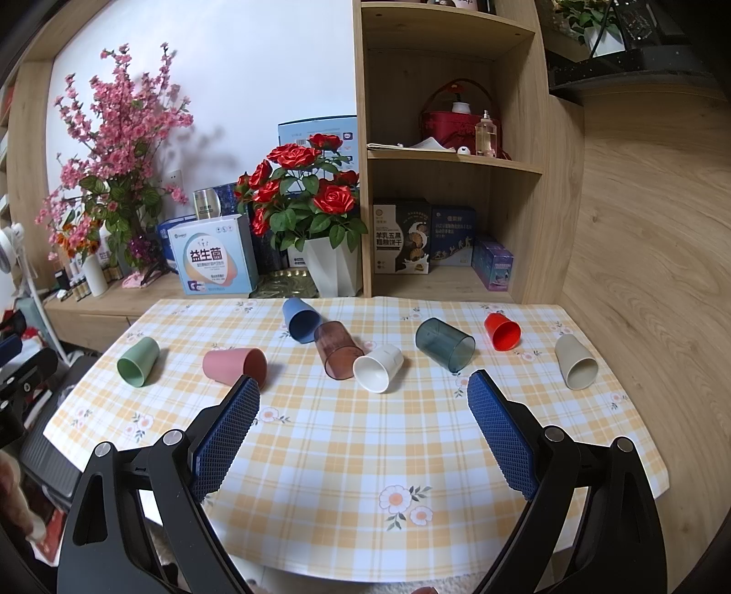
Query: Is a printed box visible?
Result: Yes
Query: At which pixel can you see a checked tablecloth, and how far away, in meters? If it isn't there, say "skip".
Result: x=347, y=439, 0.36 m
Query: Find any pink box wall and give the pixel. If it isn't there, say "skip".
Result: skip
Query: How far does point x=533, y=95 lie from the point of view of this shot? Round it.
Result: About 0.44 m
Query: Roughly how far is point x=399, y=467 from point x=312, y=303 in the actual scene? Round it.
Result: About 0.46 m
